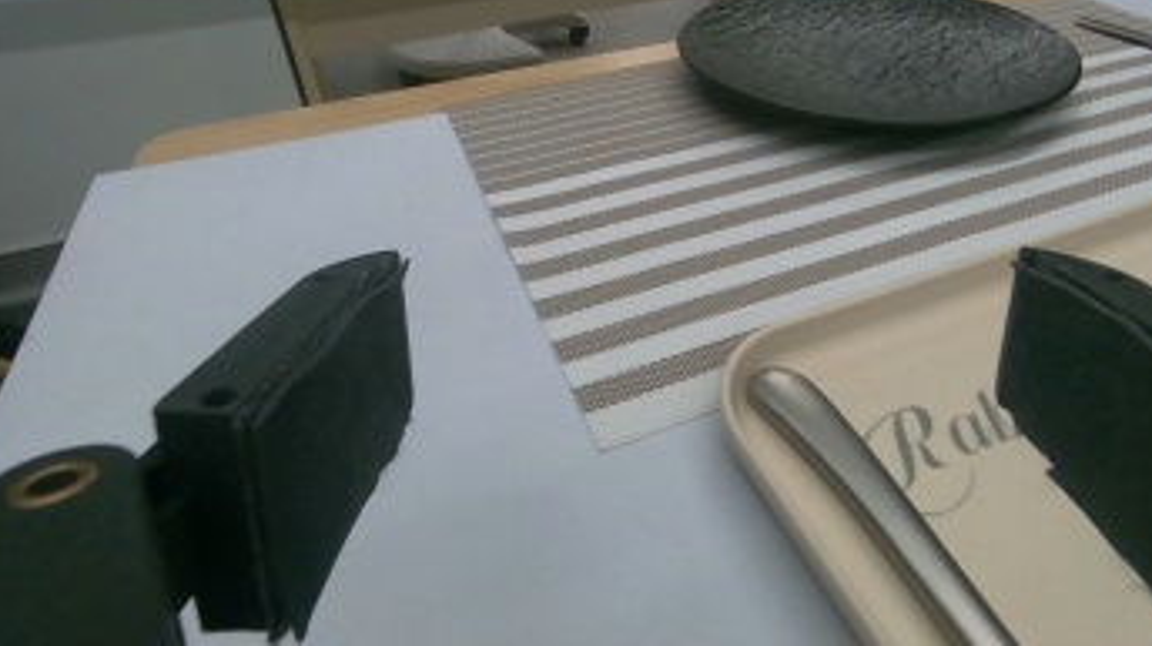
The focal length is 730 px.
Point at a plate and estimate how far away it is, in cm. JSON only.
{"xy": [879, 55], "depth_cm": 41.2}
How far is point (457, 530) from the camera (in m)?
0.183
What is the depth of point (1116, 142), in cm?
33.7
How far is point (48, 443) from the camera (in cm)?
21.0
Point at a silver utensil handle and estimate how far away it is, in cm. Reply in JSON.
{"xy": [795, 406], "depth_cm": 20.2}
